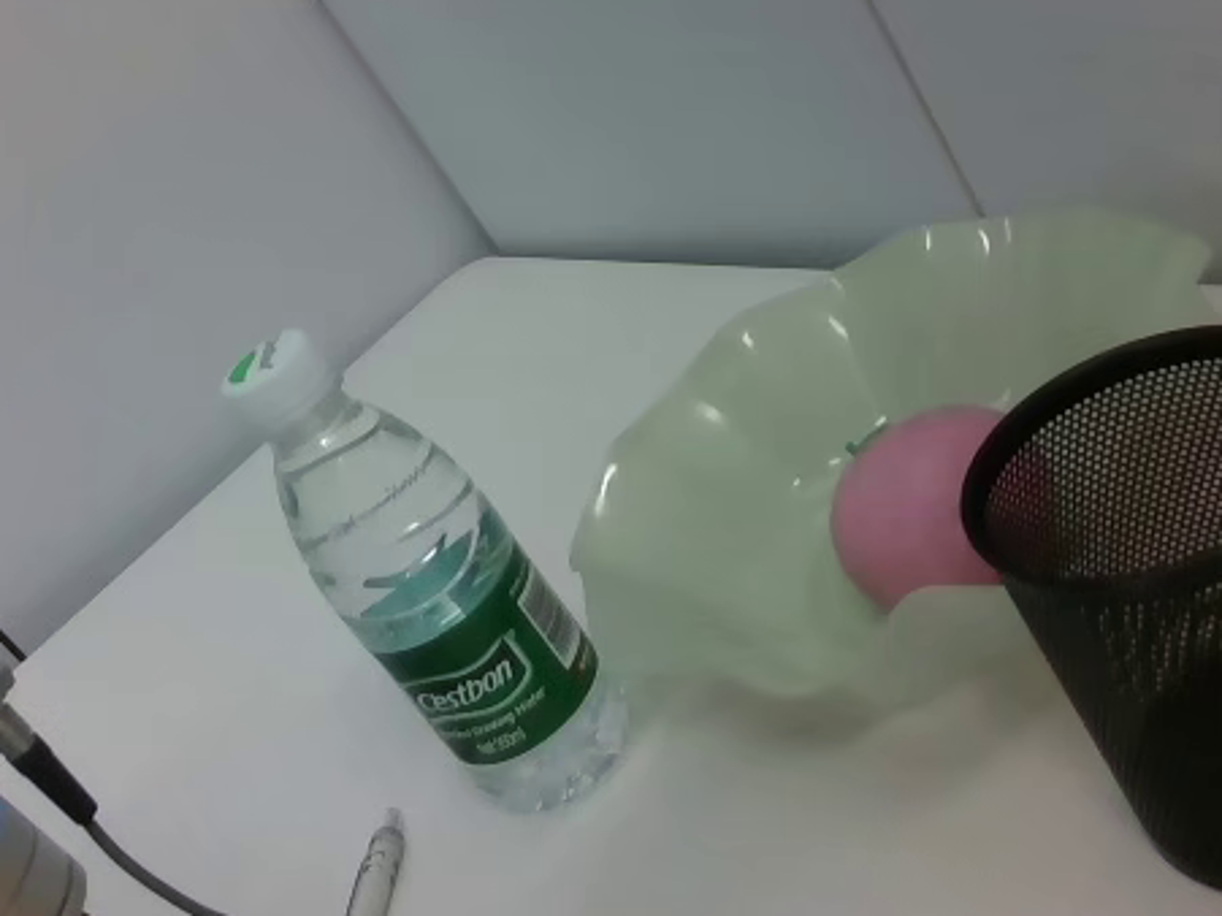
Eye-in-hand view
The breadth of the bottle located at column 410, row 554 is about 57 mm.
